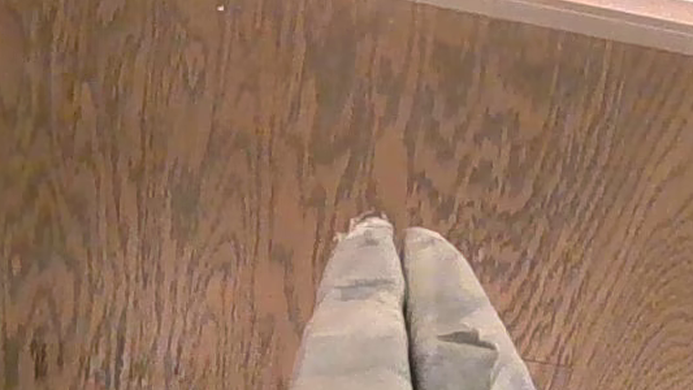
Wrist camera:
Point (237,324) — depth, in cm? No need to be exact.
57 centimetres.

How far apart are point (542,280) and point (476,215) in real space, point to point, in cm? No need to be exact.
7 centimetres.

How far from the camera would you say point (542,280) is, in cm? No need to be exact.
59 centimetres.

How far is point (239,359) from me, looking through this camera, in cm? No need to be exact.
57 centimetres.

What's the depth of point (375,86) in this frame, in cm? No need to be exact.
59 centimetres.

